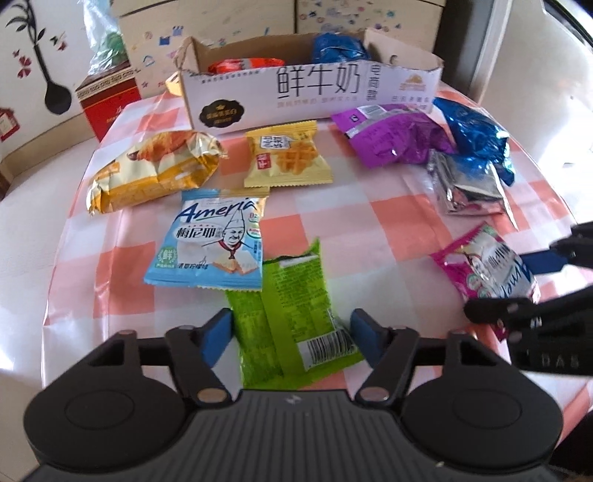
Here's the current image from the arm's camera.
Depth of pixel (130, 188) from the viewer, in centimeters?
17.3
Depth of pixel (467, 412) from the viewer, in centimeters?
4.6
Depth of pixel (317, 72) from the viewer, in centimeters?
21.8
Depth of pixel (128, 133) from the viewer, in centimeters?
28.0
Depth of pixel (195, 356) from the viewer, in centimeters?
7.8
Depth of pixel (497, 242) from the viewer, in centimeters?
16.5
